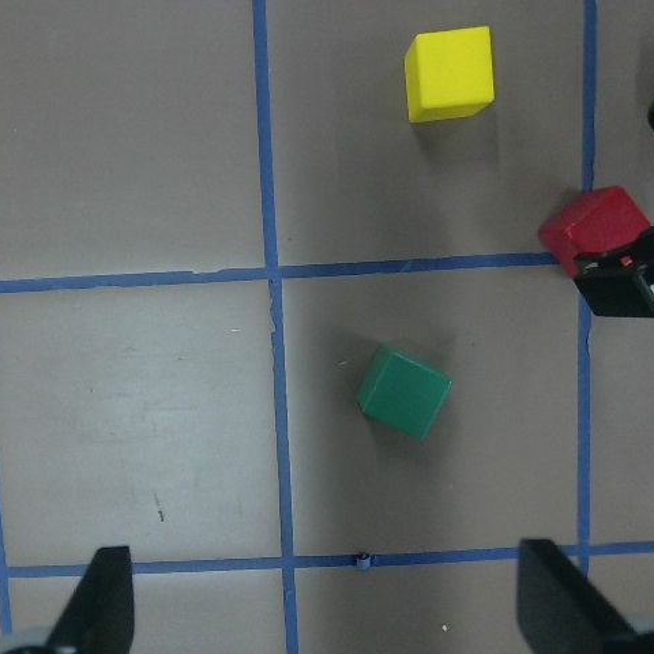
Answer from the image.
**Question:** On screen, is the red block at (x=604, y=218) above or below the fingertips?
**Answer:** In the image, the red block at (x=604, y=218) is above the fingertips.

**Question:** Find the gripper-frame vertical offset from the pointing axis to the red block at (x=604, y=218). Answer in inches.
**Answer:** Move the gripper 4.0 in up.

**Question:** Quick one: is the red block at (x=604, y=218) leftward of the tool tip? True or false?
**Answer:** false

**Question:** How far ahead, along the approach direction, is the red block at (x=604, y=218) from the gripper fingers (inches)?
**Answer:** 11.3 in in the pointing direction.

